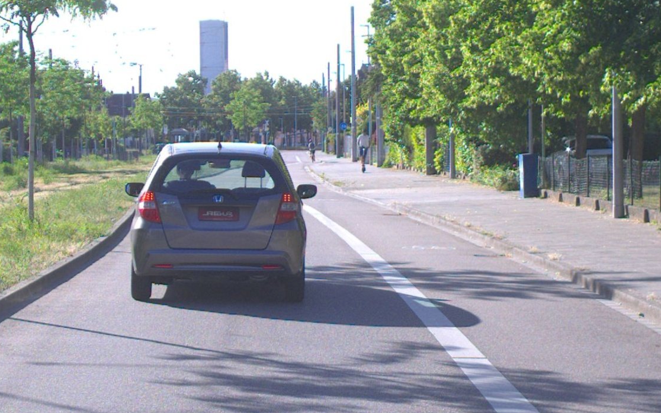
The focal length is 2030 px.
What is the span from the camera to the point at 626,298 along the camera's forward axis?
66.7 feet

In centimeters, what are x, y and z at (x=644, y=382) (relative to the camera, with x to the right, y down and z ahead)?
(213, 119, 1387)

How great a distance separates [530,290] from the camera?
21.8 metres

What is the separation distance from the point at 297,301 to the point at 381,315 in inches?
49.9

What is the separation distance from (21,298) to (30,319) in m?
0.73

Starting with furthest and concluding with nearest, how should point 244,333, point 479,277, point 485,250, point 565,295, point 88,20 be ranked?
point 88,20, point 485,250, point 479,277, point 565,295, point 244,333

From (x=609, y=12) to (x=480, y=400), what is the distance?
1890 centimetres

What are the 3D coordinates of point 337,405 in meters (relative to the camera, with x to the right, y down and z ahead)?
(0.04, 1.19, 12.33)

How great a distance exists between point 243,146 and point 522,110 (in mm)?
36184

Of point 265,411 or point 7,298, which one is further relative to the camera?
point 7,298

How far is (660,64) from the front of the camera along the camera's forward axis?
30.1 metres

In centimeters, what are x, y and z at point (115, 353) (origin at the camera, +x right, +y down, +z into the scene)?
(-158, 107, 1486)

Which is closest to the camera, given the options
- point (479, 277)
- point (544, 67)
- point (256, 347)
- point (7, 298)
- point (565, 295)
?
point (256, 347)

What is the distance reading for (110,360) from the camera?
14.6 metres

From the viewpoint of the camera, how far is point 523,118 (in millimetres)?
55426

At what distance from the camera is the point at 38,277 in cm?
2052

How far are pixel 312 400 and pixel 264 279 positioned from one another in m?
5.80

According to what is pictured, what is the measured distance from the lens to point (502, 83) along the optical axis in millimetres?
45646

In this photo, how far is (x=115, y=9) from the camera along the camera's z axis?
93.2ft

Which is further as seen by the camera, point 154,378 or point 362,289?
point 362,289

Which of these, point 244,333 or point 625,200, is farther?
point 625,200

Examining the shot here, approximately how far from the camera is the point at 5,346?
15.3m

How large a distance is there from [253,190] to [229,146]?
979 millimetres
